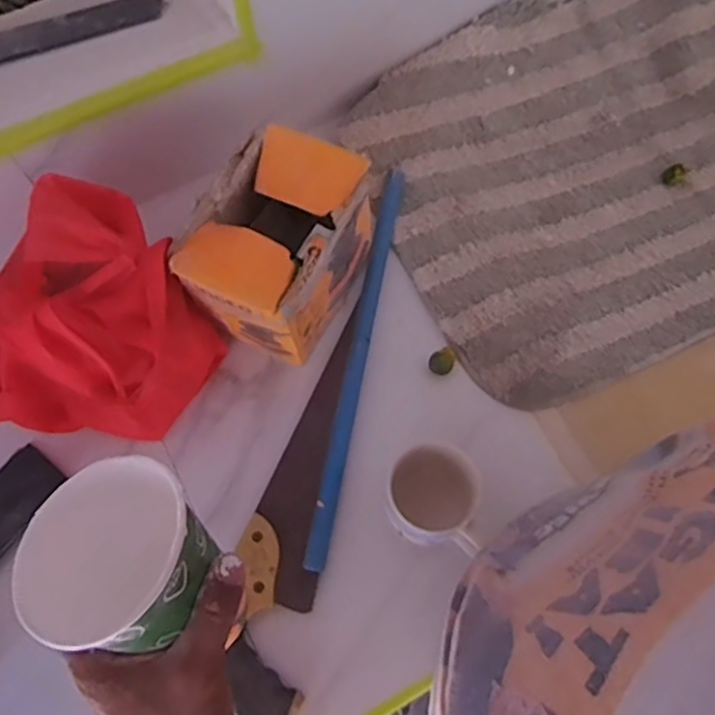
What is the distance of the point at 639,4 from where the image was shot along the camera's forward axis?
2.809ft

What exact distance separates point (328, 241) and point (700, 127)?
59.3cm

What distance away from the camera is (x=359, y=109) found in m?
0.780

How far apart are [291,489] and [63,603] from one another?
349 mm

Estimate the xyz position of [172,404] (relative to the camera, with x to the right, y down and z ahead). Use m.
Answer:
(-0.188, 0.048, 0.649)

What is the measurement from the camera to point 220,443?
0.667 metres

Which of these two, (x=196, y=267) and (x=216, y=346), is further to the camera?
(x=216, y=346)

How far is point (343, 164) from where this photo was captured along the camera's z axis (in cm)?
62.0

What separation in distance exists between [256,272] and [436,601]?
1.140 feet

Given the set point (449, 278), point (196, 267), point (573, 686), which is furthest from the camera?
point (449, 278)

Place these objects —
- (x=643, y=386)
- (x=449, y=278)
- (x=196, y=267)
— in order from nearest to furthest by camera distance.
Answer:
(x=196, y=267)
(x=643, y=386)
(x=449, y=278)

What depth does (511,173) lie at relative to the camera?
80.9 cm

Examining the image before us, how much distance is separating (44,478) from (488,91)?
0.690 metres

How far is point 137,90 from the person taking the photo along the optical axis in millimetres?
666

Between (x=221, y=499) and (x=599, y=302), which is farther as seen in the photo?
(x=599, y=302)

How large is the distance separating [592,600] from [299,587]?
1.225ft

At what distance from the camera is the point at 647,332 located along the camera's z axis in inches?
28.09

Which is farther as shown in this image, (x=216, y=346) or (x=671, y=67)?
(x=671, y=67)

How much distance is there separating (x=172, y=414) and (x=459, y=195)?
1.358 ft

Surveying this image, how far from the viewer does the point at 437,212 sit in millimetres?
754

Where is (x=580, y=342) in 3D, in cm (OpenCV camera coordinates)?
(24.2, -1.6, 69.5)

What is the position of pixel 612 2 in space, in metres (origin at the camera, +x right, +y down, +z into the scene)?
(0.349, -0.487, 0.877)

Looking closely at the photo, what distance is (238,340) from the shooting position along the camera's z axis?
700 mm
